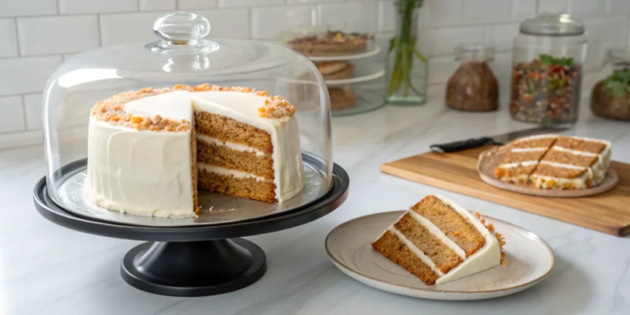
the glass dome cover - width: 29.0 centimeters
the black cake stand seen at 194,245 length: 29.2 centimeters
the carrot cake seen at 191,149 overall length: 21.1 centimeters
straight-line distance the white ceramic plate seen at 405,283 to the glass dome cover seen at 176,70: 31.2 centimeters
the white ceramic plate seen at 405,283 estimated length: 22.1 centimeters
